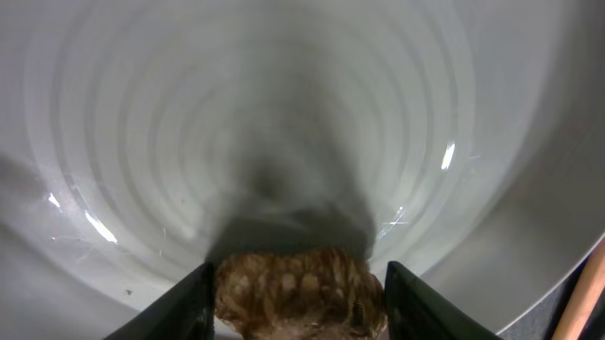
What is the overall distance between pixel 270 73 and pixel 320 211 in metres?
0.04

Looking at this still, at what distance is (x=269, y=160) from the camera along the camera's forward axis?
0.08 metres

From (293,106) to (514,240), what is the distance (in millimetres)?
81

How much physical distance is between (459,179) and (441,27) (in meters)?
0.04

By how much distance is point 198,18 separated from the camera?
67 mm

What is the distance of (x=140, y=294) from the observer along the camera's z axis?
0.324 feet

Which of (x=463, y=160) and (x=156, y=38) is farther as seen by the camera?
(x=463, y=160)

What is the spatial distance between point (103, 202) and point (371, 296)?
3.05 inches

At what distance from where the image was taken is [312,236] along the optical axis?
9.8 cm

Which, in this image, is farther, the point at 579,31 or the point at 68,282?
the point at 68,282

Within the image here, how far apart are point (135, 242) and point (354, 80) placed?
0.08 metres

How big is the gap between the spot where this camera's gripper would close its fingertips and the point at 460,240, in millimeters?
56

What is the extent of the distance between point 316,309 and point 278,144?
4.3cm

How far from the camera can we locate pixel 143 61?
0.07m

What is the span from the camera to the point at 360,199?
0.307 feet

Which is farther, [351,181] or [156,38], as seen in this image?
[351,181]

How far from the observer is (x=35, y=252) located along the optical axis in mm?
87

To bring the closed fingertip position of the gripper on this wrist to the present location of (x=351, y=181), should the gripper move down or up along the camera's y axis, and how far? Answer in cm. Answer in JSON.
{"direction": "up", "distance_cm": 3.0}

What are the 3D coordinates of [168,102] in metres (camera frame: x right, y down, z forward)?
(-0.033, -0.016, 0.074)

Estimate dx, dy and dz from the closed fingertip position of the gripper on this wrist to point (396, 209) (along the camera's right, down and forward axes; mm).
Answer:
(30, -21, 2)

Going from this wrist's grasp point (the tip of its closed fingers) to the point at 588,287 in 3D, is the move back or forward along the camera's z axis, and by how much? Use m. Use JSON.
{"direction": "forward", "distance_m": 0.028}

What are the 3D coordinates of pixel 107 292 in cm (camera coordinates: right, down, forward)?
(-6.3, 3.9, 9.7)

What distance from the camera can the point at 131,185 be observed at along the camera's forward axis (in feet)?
0.27

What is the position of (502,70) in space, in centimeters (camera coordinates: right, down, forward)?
(5.1, -2.6, 7.9)

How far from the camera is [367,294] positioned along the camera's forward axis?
0.269ft
